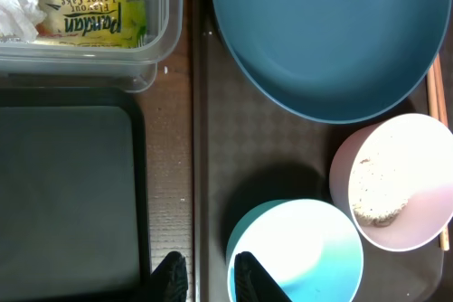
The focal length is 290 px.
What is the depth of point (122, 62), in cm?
14.8
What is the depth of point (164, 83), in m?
0.24
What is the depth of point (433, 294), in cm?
32.7
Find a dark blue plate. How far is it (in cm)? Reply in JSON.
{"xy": [332, 54], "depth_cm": 27.1}
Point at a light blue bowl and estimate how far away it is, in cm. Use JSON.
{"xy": [296, 262], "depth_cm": 28.2}
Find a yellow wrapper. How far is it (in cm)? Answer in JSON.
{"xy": [92, 20], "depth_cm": 21.2}
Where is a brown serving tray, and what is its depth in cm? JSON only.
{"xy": [210, 135], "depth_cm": 25.6}
